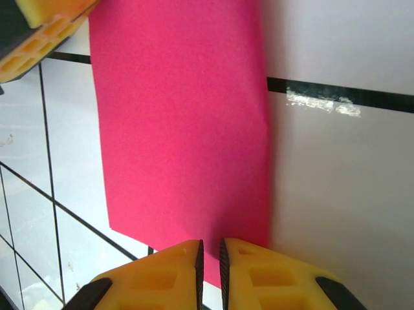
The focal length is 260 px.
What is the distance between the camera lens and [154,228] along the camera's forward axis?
0.120 m

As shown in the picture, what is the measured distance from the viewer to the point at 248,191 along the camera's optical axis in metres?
0.086

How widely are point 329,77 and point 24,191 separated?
0.796 ft

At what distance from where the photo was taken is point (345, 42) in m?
0.064

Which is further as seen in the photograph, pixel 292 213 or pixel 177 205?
pixel 177 205

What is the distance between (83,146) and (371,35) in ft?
0.458

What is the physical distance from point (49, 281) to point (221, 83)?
0.246m

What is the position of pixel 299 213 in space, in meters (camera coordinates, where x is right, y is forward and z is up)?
(0.029, 0.080, -0.018)

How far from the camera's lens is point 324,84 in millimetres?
68

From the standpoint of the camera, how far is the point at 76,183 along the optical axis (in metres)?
0.159

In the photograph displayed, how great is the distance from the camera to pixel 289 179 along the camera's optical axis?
3.15 inches

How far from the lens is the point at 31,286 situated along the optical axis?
0.864 ft

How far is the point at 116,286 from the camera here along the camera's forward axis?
0.061m

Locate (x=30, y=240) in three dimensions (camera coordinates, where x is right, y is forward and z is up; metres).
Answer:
(-0.162, 0.232, -0.076)

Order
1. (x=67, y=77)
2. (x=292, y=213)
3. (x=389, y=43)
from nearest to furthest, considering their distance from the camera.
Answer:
(x=389, y=43)
(x=292, y=213)
(x=67, y=77)

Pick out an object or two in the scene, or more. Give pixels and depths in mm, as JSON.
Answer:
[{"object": "paper", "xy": [181, 129], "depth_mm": 97}]

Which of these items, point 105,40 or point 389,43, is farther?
point 105,40

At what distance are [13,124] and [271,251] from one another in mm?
214
